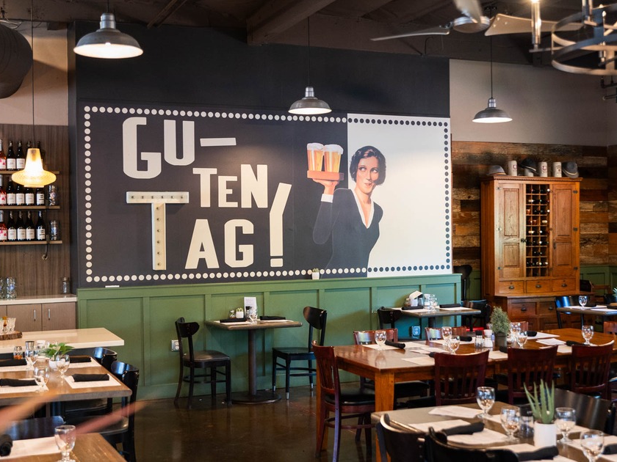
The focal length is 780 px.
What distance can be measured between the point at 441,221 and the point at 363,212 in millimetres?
1058

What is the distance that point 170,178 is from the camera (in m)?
8.21

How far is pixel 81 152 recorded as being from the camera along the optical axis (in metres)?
7.84

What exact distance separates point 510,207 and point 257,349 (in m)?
4.00

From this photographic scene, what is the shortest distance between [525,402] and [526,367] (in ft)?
1.91

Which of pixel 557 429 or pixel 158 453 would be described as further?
pixel 158 453

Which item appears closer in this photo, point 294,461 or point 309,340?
point 294,461

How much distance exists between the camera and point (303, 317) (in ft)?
28.6

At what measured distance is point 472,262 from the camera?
1052 centimetres

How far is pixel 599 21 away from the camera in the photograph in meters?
2.87

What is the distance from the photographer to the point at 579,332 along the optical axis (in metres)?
6.81

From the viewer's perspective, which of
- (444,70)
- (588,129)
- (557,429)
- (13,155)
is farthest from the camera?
(588,129)

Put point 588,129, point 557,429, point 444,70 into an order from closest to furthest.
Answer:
point 557,429 < point 444,70 < point 588,129

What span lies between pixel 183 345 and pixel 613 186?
6761 mm

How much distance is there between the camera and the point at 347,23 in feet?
30.0

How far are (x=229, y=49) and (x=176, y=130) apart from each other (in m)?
1.07

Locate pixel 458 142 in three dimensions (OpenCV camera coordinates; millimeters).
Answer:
(1993, -1174, 10364)

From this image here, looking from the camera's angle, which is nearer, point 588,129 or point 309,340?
point 309,340

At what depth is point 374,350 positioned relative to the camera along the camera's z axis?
5.91 m

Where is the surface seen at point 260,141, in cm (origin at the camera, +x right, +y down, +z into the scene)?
(-53, -98, 857)

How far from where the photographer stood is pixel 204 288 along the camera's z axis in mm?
8222

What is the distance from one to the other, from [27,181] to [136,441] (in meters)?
2.63

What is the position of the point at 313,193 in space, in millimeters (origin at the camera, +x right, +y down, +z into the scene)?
(54, -417, 8805)
